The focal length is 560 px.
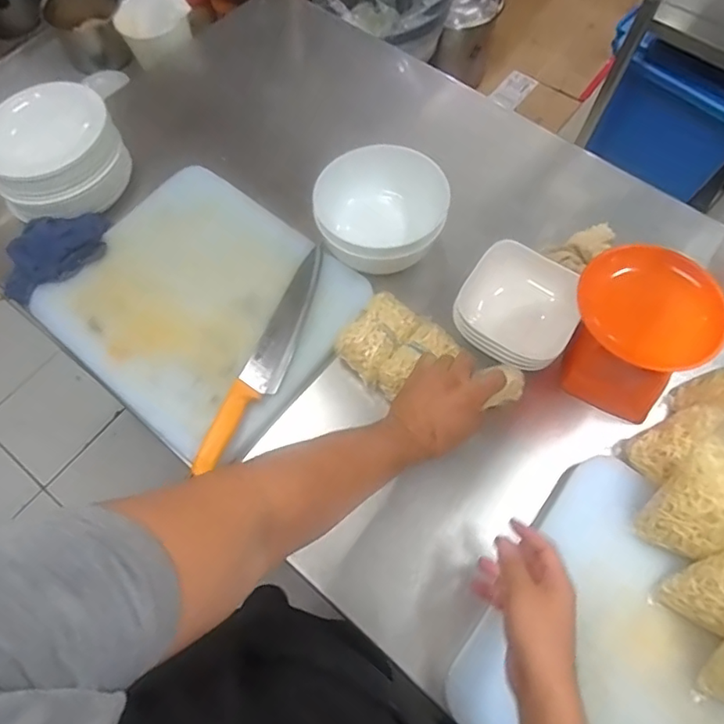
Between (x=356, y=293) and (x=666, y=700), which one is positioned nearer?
(x=666, y=700)

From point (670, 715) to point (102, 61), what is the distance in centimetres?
144.6

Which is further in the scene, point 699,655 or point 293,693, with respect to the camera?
point 699,655

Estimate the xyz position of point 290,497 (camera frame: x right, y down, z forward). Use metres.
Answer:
(-0.053, 0.099, 0.416)

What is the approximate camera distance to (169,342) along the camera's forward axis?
2.701 feet

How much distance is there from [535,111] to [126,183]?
1901mm

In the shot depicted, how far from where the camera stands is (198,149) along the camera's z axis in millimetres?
925

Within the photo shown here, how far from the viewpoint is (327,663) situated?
463 millimetres

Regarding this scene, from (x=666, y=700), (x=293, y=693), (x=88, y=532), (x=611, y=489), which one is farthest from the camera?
(x=611, y=489)

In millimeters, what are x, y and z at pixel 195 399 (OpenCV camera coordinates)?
(-219, 49, 733)

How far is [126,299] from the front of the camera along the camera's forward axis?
2.685 feet

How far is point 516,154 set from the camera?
0.972 m

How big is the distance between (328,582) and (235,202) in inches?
22.04

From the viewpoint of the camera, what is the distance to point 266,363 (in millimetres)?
738

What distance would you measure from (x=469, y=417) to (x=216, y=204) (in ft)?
1.678

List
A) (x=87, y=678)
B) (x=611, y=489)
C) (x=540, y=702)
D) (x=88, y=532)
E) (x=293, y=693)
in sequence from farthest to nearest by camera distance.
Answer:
1. (x=611, y=489)
2. (x=540, y=702)
3. (x=293, y=693)
4. (x=88, y=532)
5. (x=87, y=678)

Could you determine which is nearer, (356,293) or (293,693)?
(293,693)

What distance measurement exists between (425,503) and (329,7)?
1450 mm

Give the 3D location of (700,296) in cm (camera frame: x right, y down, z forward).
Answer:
(36.0, -7.0, 60.2)

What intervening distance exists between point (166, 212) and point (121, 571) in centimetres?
67.2

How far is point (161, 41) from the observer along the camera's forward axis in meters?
1.033

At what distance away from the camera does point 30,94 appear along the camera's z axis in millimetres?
846

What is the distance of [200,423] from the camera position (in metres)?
0.722
